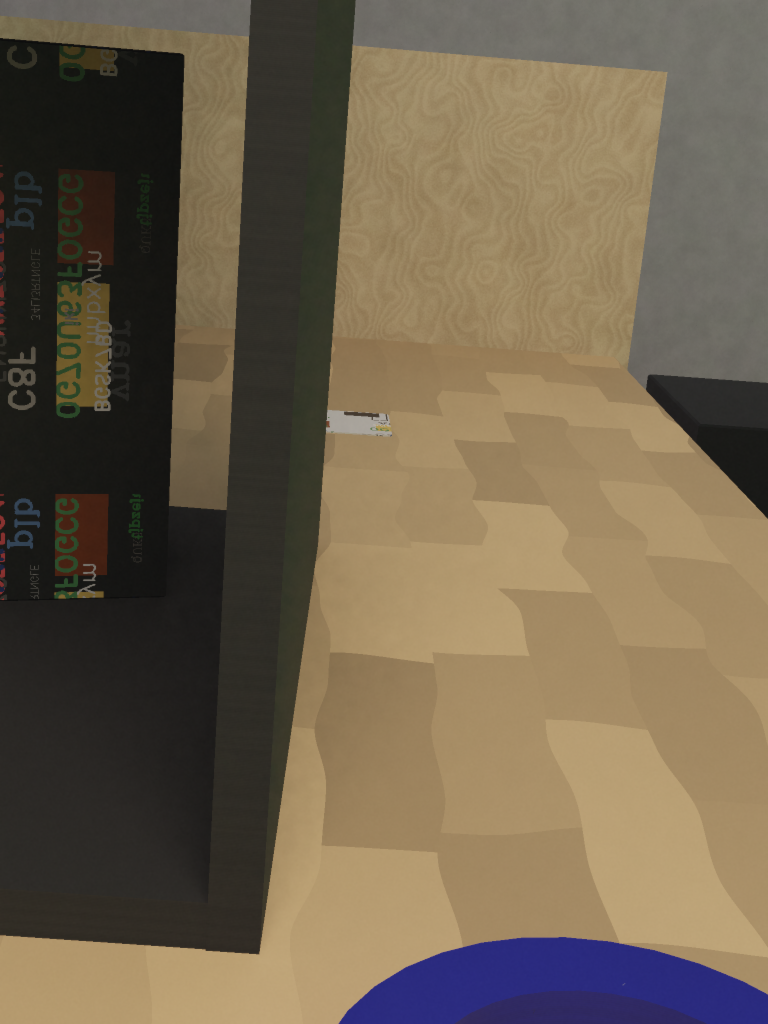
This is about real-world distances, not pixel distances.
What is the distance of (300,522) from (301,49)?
149 millimetres

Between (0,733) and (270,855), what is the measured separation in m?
0.098

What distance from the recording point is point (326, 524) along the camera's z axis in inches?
25.73

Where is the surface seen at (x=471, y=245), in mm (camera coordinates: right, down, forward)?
(69, -211, 1099)

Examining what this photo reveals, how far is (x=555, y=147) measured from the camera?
1078 millimetres

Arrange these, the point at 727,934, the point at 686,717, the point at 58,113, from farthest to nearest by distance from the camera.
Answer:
the point at 686,717 → the point at 58,113 → the point at 727,934

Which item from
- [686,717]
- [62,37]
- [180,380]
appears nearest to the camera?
[686,717]

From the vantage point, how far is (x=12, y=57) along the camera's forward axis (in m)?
0.442

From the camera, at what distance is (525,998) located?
289mm

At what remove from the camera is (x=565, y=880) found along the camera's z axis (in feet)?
1.233

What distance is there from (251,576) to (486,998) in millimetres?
102

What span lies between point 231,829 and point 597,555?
35.0 cm

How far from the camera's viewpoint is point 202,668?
45.7 centimetres

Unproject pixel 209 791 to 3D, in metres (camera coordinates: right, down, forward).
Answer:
(-0.048, 0.077, 0.380)

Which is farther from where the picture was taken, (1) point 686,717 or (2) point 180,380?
(2) point 180,380

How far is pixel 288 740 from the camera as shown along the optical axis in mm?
427

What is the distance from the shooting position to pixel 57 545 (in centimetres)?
49.6

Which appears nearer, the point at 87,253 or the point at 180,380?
the point at 87,253

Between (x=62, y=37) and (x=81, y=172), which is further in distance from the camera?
(x=62, y=37)

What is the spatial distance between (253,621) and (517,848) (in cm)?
12.7

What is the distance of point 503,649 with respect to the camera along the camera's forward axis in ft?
1.726

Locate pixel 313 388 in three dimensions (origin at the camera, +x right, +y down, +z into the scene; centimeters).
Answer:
(-2.1, -3.7, 41.0)

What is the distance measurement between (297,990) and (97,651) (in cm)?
17.3
